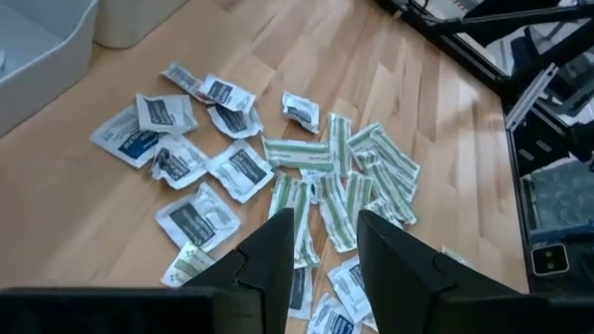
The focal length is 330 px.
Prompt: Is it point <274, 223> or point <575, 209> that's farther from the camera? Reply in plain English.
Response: I'd go with point <575, 209>.

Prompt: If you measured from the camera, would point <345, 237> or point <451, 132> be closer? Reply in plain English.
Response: Point <345, 237>, I think.

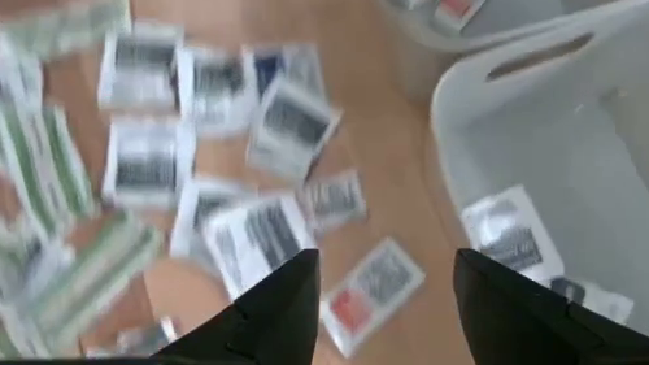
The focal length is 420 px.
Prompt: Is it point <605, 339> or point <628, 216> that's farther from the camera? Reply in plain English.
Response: I'd go with point <628, 216>.

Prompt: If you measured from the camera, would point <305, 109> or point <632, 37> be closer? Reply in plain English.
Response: Point <632, 37>, I think.

